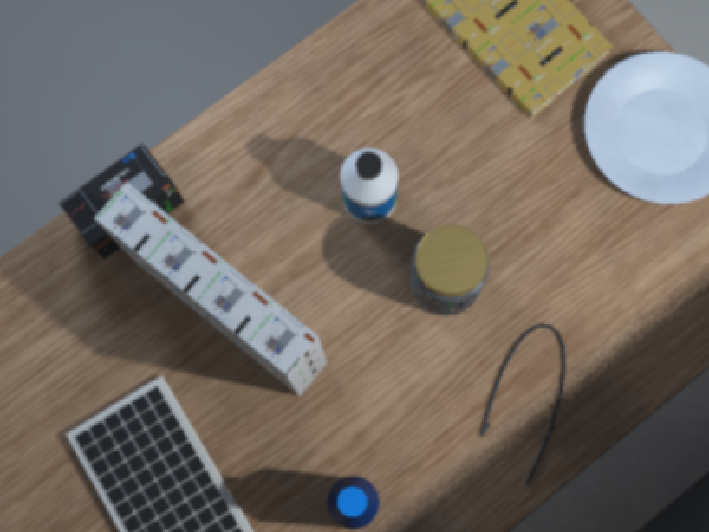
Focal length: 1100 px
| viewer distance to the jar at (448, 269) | 1.22 m. |
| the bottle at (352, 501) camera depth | 1.14 m. |
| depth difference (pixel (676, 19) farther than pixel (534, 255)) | 0.83 m. |
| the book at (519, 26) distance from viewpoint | 1.39 m. |
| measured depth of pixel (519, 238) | 1.35 m. |
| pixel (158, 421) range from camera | 1.30 m. |
